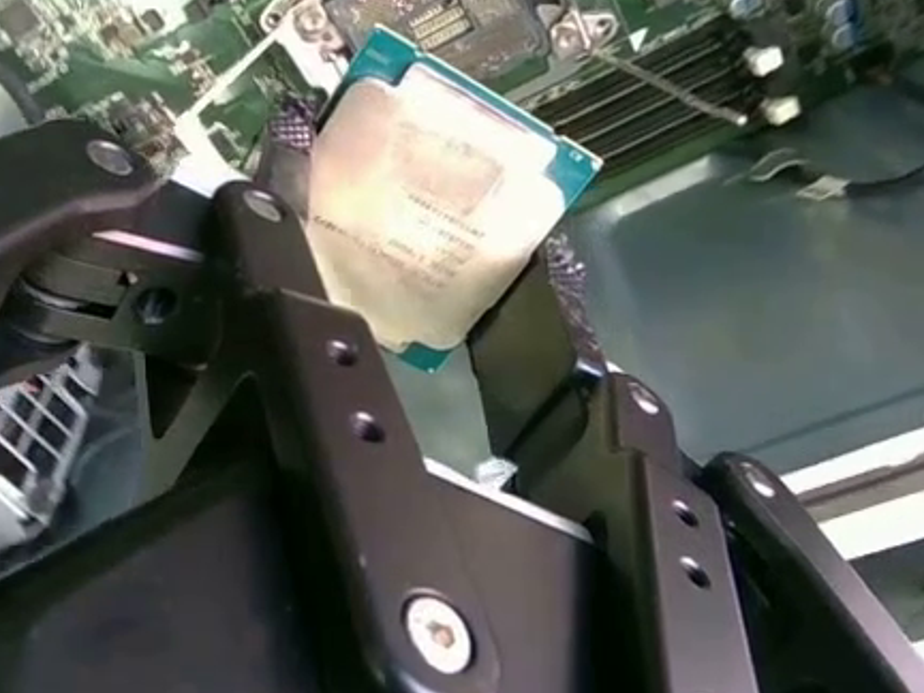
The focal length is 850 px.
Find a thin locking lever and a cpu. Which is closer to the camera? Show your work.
Thin locking lever: pixel (674, 95), depth ≈ 29.2 cm
Cpu: pixel (441, 204), depth ≈ 14.3 cm
Depths: 14.3 < 29.2
Closer: cpu
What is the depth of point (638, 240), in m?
0.299
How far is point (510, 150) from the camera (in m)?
0.139
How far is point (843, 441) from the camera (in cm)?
19.6
